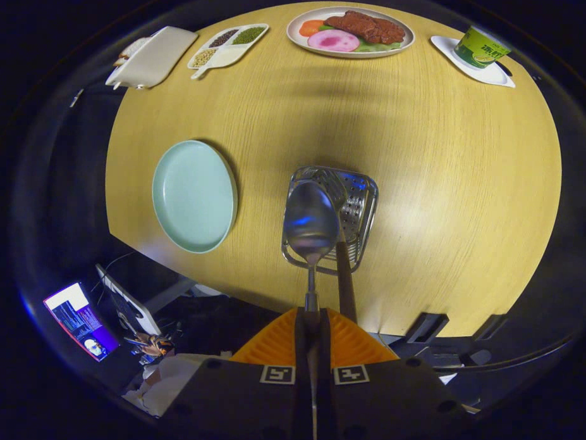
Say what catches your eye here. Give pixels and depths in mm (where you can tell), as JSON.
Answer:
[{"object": "fork handle", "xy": [345, 278]}, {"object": "wire holder", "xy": [363, 209]}, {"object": "spoon", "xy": [310, 221], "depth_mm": 133}]

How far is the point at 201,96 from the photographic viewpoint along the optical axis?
0.948 ft

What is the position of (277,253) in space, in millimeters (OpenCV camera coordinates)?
(-24, 58, 313)

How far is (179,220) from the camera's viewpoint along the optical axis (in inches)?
14.14

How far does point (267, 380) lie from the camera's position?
0.177ft

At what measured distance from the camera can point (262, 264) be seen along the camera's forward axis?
0.329 metres

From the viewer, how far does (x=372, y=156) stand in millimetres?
231

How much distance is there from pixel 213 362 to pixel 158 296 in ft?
5.571

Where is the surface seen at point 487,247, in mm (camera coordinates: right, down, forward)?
(277, 42, 196)

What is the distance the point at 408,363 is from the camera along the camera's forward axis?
5.4 cm

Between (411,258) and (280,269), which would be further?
(280,269)

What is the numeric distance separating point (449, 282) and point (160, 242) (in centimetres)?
57.4

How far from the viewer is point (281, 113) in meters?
0.257

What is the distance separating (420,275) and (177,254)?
465 mm

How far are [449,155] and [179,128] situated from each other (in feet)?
1.469

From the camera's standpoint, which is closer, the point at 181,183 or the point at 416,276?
the point at 416,276

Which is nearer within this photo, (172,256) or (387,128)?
(387,128)

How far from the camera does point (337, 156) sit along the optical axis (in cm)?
24.6
